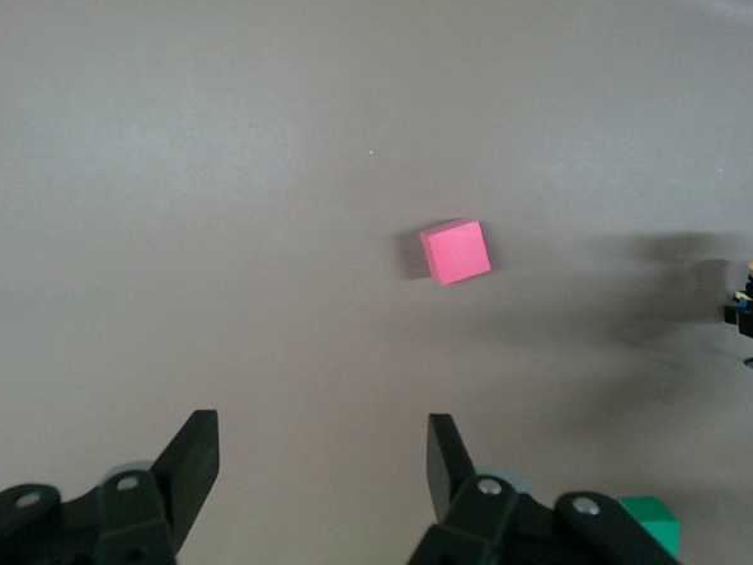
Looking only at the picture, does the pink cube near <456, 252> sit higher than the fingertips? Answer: yes
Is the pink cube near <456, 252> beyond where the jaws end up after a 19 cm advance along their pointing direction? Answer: yes
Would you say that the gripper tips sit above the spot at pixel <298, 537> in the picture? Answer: yes
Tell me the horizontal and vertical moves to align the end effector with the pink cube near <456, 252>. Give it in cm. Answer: right: 12.6 cm; up: 4.3 cm
